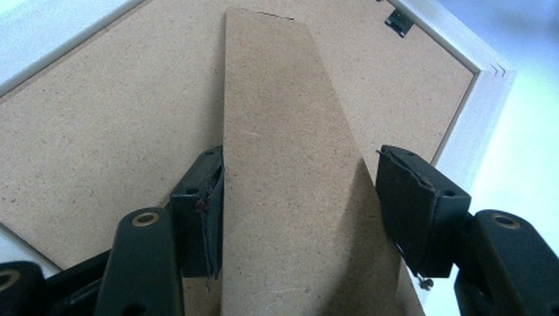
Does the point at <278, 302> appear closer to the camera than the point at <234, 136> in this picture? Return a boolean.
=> True
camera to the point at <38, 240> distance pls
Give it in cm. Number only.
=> 10.3
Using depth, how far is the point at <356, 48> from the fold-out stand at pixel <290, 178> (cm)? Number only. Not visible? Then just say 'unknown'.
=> 14.6
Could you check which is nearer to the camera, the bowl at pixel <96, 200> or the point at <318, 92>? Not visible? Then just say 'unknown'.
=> unknown
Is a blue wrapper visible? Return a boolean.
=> False
